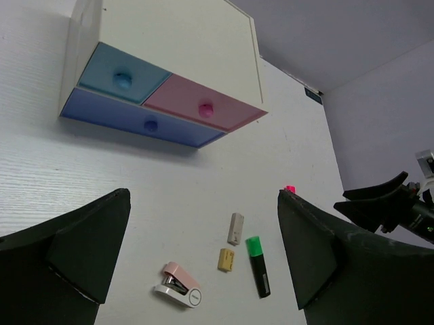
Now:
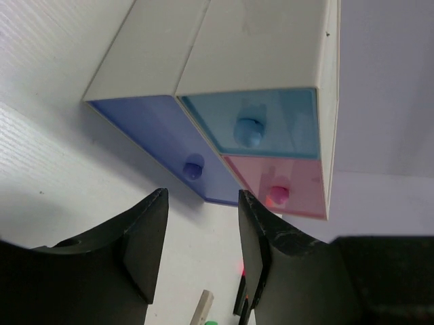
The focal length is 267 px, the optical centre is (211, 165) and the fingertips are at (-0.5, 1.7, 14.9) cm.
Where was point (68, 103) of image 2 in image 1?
[51, 120]
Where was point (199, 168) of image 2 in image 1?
[154, 122]
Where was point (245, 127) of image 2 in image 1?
[115, 80]
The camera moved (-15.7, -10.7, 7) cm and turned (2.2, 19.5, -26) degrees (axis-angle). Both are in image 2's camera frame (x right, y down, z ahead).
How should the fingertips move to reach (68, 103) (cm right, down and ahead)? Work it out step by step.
Match in image 1: (51, 120)
Lens distortion: small
With the camera's turn undone = (51, 120) rotated by (-2.2, -19.5, 26) degrees = (-53, 9)
Parallax in x = -53 − 68 = -121 px
Pixels from centre = -53 − 211 = -264 px
Depth = (focal length × move right − pixels from centre × move ahead) ÷ parallax = (267 × (-15.7) − (-264) × 7) ÷ (-121) = (-4191.9 − (-1848)) ÷ (-121) = -2343.9 ÷ (-121) = 19.4 cm
Right of the camera ≈ -10.6 cm
Down from the camera ≈ -4.5 cm
From the fingertips = (right, down, depth) − fingertips = (-10.6, -4.5, 19.4) − (-0.5, 1.7, 14.9) = (-10.1, -6.2, 4.5) cm
Between the fingers? no
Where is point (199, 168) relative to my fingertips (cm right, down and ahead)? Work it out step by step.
Match in image 1: (154, 122)
Lens distortion: small
With the camera's turn undone = (154, 122) rotated by (-2.2, -19.5, 26) degrees = (79, 82)
Parallax in x = 79 − 199 = -120 px
Pixels from centre = 79 − 211 = -132 px
Depth = (focal length × move right − pixels from centre × move ahead) ÷ parallax = (267 × (-15.7) − (-132) × 7) ÷ (-120) = (-4191.9 − (-924)) ÷ (-120) = -3267.9 ÷ (-120) = 27.2 cm
Right of the camera = (x − centre x) × depth ÷ focal length = (199 − 211) × 27.2 ÷ 267 = -1.2 cm
Down from the camera = (y − centre y) × depth ÷ focal length = (168 − 165) × 27.2 ÷ 267 = 0.3 cm
From the fingertips = (right, down, depth) − fingertips = (-1.2, 0.3, 27.2) − (-0.5, 1.7, 14.9) = (-0.7, -1.4, 12.3) cm
Between the fingers? no
